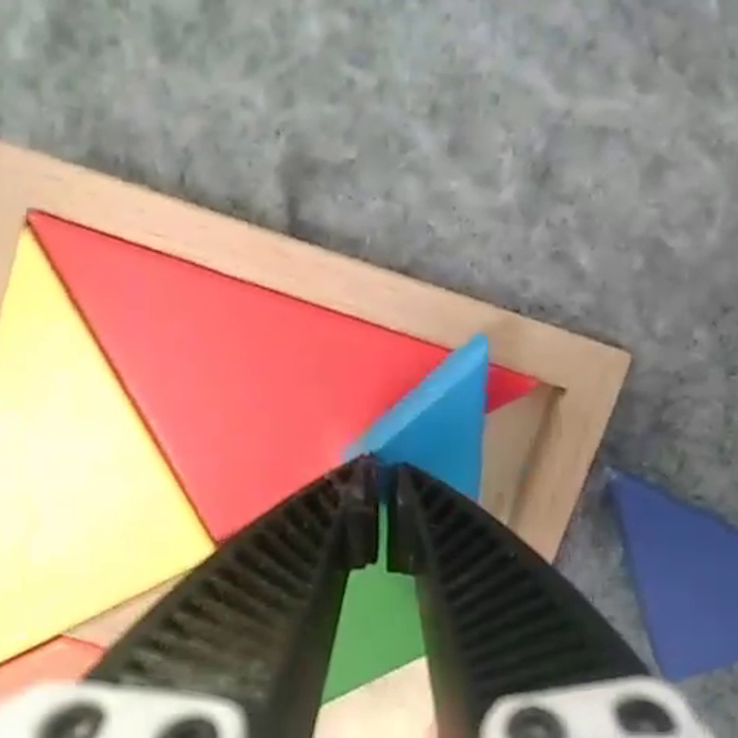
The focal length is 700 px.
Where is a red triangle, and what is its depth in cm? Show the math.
Position in the image: (236, 385)
Edge pixels: (175, 472), (240, 280)
Apparent span = sqrt((240 - 175)^2 + (472 - 280)^2) = 203 px
True span: about 3.8 cm
Depth = focal length * true span / apparent span = 700 * 3.8 / 203 = 13.1 cm
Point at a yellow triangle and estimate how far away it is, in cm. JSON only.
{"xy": [51, 521], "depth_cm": 13.2}
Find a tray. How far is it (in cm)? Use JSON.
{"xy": [312, 275], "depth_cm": 12.5}
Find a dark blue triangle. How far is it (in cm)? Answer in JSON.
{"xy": [728, 592], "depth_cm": 14.3}
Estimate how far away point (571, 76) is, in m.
0.129
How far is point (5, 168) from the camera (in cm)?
12.2
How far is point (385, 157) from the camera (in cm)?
13.1
